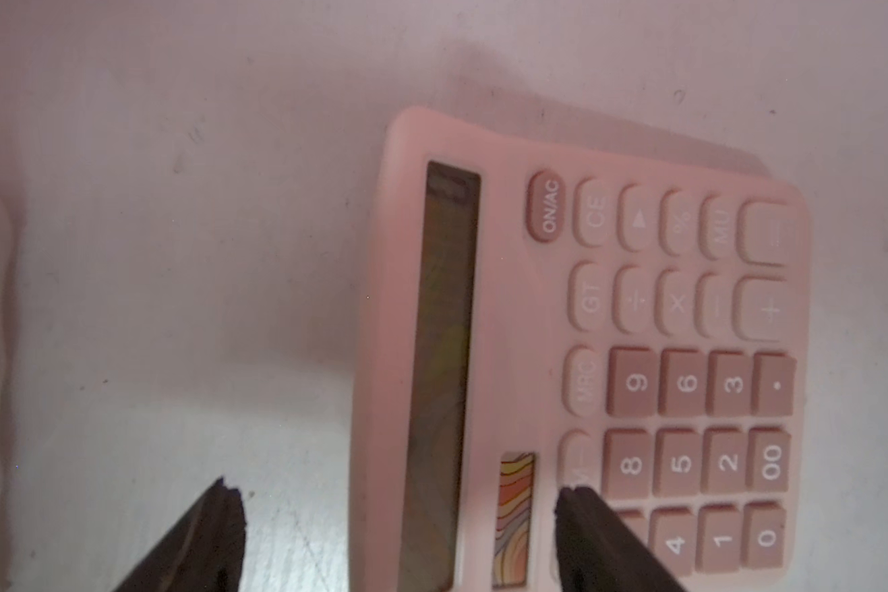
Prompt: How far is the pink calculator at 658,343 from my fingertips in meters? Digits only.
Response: 0.083

